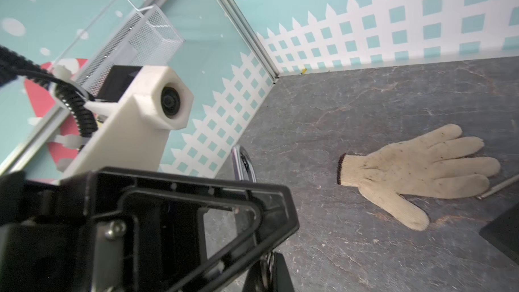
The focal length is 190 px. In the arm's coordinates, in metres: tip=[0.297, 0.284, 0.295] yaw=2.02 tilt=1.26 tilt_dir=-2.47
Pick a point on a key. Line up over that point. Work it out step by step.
Key: at (267, 271)
Going straight down, the gripper lands at: (266, 268)
Error right in the image ≈ 0.008 m
Error up in the image ≈ -0.004 m
Image right, in the arm's axes = (cos(yaw), sin(yaw)) = (cos(2.02), sin(2.02)) = (-0.434, 0.901)
Image up, in the arm's axes = (-sin(yaw), cos(yaw)) = (-0.901, -0.434)
Move = error right × image right + error up × image up = 0.008 × (-0.434, 0.901) + (-0.004) × (-0.901, -0.434) = (0.000, 0.009) m
Goal = tip + move = (0.297, 0.284) + (0.000, 0.009) = (0.297, 0.293) m
Distance to move = √(0.000² + 0.009²) = 0.009 m
Already lined up (within 0.02 m)? 0.009 < 0.02, so yes
